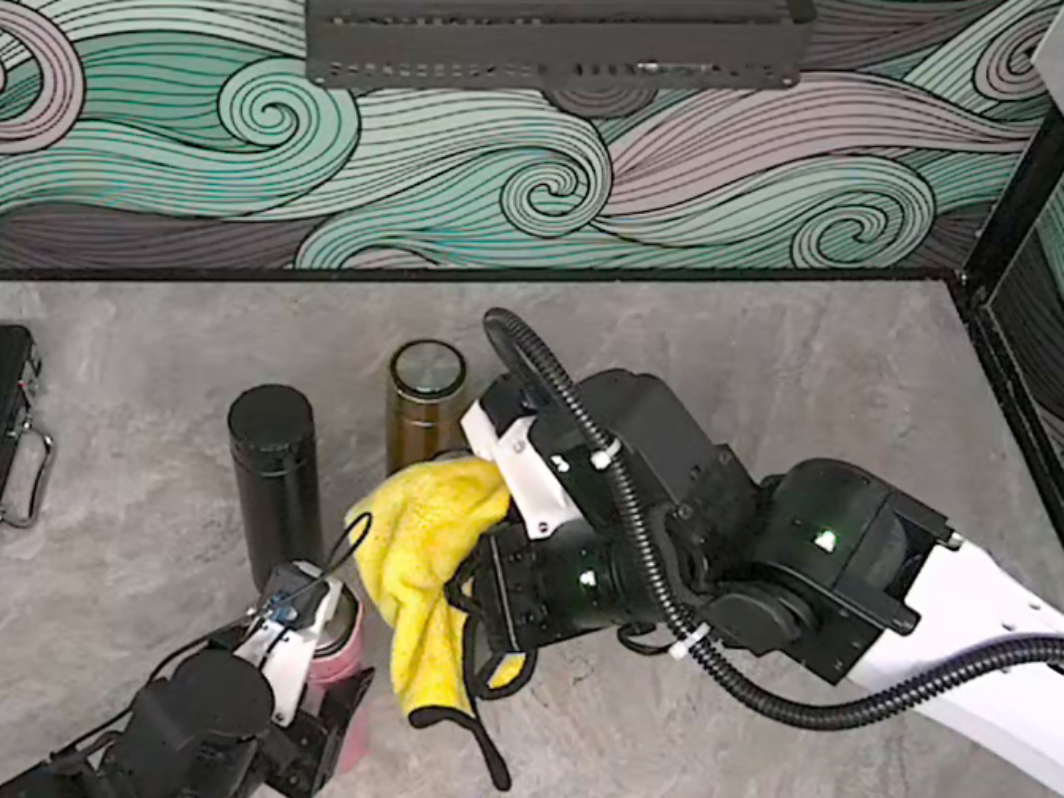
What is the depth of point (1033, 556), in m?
1.020
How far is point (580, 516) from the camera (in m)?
0.539
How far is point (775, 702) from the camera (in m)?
0.472
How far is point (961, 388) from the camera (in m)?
1.144
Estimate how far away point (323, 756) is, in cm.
69.3
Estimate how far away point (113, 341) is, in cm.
119.5
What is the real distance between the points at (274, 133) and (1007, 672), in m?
0.866
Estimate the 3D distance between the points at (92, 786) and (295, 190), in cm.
71.3
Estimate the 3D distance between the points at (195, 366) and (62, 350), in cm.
13.5
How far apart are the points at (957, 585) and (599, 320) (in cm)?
75.2
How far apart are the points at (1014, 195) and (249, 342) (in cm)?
80.2
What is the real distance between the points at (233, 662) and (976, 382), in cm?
87.6
